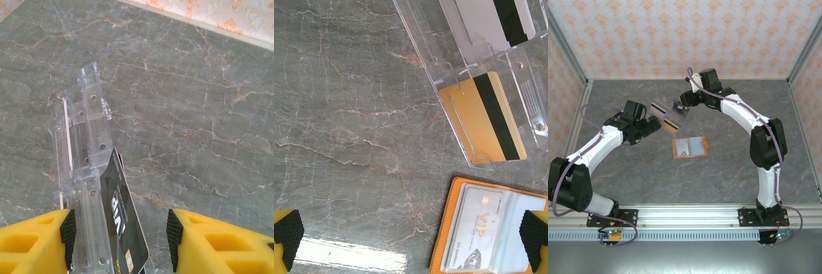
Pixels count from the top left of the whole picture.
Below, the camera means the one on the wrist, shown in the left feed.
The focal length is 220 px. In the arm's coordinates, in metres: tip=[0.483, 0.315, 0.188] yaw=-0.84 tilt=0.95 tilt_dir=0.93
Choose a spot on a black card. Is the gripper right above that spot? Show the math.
Black card: pixel (117, 200)
Going straight down, the gripper lands at: (144, 228)
Offset right in the image ≈ -0.021 m
Offset up in the image ≈ 0.022 m
Image right, in the arm's axes = (cos(yaw), sin(yaw)) = (cos(-0.84), sin(-0.84)) = (0.667, -0.745)
Image up, in the arm's axes = (-sin(yaw), cos(yaw)) = (0.745, 0.667)
Move = offset right × image right + offset up × image up = -0.021 × (0.667, -0.745) + 0.022 × (0.745, 0.667) = (0.002, 0.030) m
Target = tip + move = (0.483, 0.315) + (0.002, 0.030) = (0.485, 0.345) m
Length of the move = √(0.002² + 0.030²) = 0.030 m
Lined up (within 0.02 m)? 0.030 ≥ 0.02, so no
